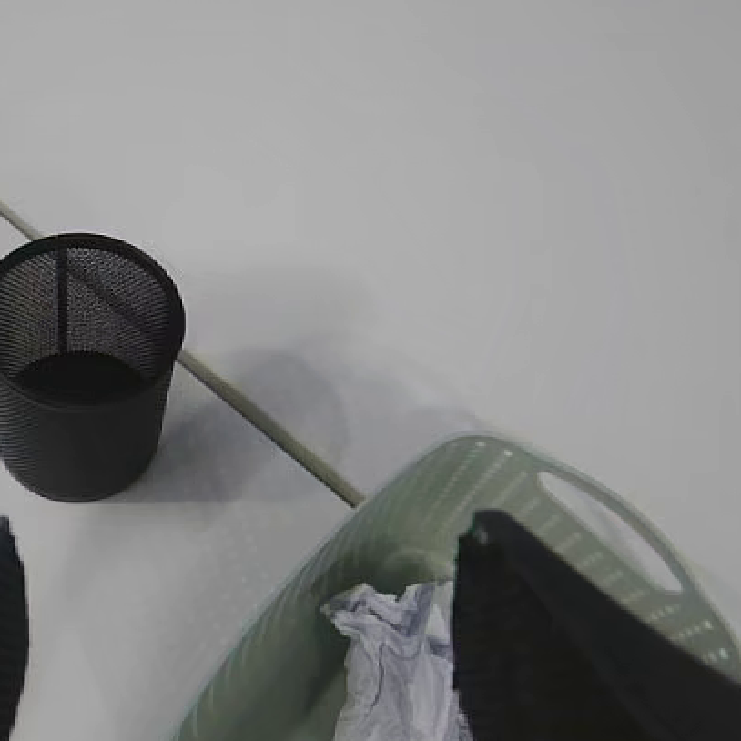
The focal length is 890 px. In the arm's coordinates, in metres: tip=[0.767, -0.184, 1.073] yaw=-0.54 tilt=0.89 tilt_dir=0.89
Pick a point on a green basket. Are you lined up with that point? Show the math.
Green basket: pixel (279, 680)
Spot straight below the gripper: (108, 708)
Error right in the picture ≈ 0.068 m
Error up in the picture ≈ 0.008 m
Picture right, in the arm's axes = (cos(yaw), sin(yaw)) = (cos(-0.54), sin(-0.54)) = (0.858, -0.514)
Picture up, in the arm's axes = (-sin(yaw), cos(yaw)) = (0.514, 0.858)
Move = error right · picture right + error up · picture up = 0.068 · (0.858, -0.514) + 0.008 · (0.514, 0.858) = (0.062, -0.028) m
New position = tip + move = (0.767, -0.184) + (0.062, -0.028) = (0.829, -0.212) m
Distance to move = √(0.062² + (-0.028)²) = 0.068 m
Lined up (within 0.02 m)? 0.068 ≥ 0.02, so no
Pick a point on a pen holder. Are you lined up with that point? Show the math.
Pen holder: pixel (81, 368)
Spot straight below the gripper: (108, 708)
Error right in the picture ≈ -0.021 m
Error up in the picture ≈ 0.156 m
Picture right, in the arm's axes = (cos(yaw), sin(yaw)) = (cos(-0.54), sin(-0.54)) = (0.858, -0.514)
Picture up, in the arm's axes = (-sin(yaw), cos(yaw)) = (0.514, 0.858)
Move = error right · picture right + error up · picture up = -0.021 · (0.858, -0.514) + 0.156 · (0.514, 0.858) = (0.062, 0.145) m
New position = tip + move = (0.767, -0.184) + (0.062, 0.145) = (0.829, -0.039) m
Distance to move = √(0.062² + 0.145²) = 0.158 m
Lined up (within 0.02 m)? 0.158 ≥ 0.02, so no
